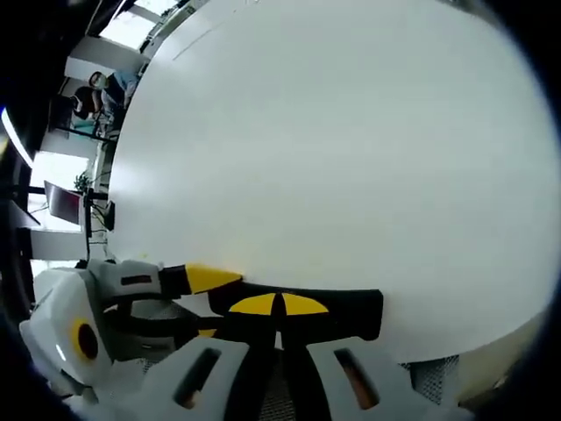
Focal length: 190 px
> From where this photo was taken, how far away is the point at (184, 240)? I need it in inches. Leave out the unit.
8.0
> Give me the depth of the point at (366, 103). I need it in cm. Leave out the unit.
12.0
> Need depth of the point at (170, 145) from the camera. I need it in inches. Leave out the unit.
9.8
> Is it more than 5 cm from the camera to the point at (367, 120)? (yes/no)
Yes
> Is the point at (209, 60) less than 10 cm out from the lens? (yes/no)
No
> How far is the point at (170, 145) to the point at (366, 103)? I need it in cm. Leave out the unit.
28.1
